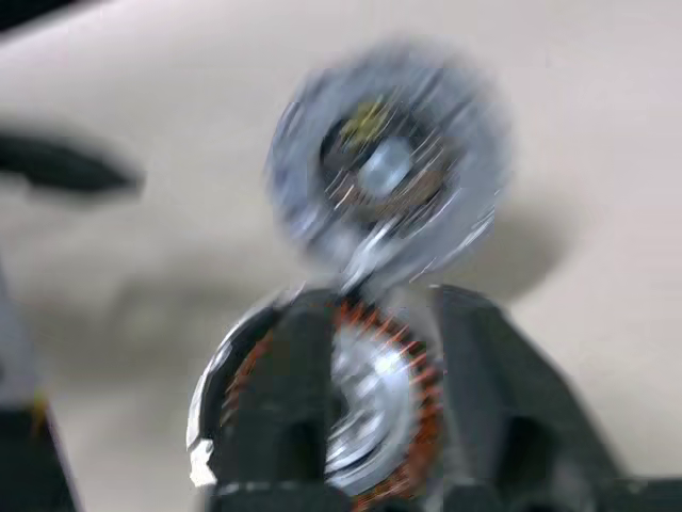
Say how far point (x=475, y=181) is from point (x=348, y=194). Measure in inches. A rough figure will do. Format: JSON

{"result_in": 2}

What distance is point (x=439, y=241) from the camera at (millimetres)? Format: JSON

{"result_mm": 162}

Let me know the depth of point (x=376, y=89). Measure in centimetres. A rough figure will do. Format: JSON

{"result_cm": 16}

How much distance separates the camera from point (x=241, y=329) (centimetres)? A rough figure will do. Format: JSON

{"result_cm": 15}

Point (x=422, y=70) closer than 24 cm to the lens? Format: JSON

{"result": true}

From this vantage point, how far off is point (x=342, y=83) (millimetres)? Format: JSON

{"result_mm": 155}

